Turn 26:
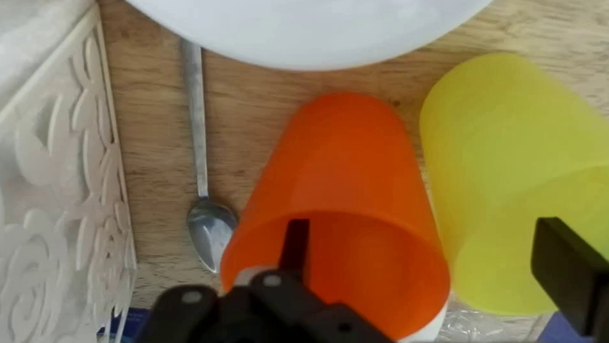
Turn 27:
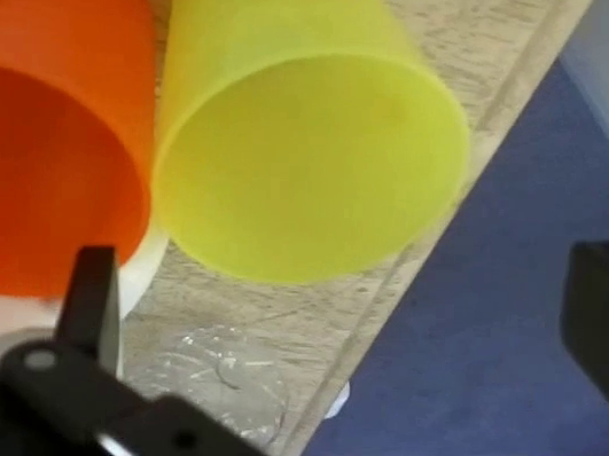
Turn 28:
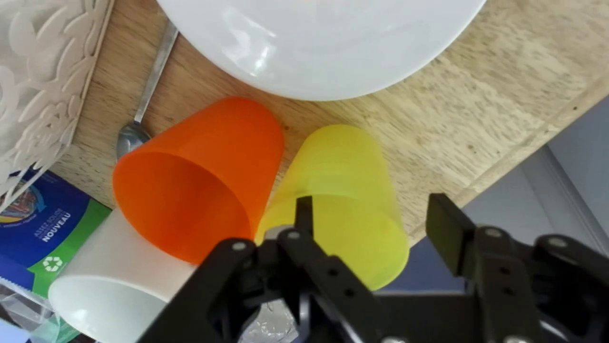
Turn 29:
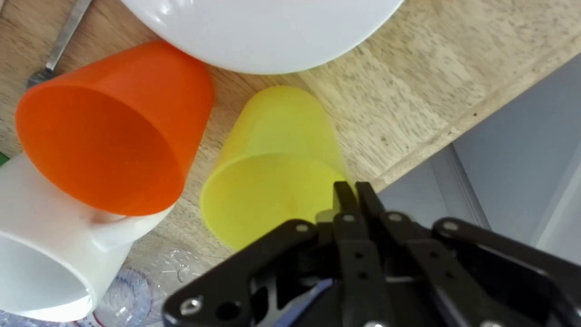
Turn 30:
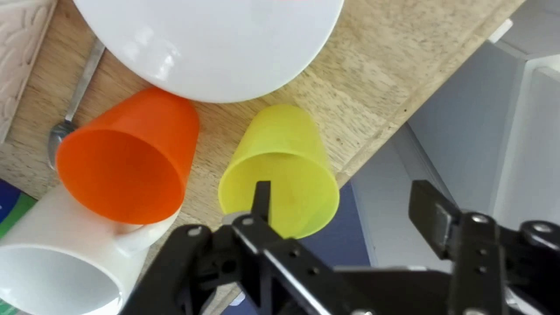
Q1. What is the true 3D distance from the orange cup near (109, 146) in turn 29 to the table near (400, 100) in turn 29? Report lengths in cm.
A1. 17.5

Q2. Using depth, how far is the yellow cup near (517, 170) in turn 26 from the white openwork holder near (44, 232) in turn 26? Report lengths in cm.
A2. 14.3

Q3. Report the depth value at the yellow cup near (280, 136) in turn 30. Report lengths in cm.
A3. 18.5

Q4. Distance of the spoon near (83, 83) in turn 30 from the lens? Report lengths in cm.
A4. 24.6

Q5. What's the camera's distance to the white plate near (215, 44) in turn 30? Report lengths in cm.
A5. 22.4

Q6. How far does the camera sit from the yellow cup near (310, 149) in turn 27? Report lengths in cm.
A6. 20.5

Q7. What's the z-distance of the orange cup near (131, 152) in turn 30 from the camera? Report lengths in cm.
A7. 24.6

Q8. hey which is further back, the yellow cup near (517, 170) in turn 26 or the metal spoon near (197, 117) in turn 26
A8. metal spoon

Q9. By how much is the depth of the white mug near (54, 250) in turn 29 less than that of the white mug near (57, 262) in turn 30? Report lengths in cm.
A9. 6.8

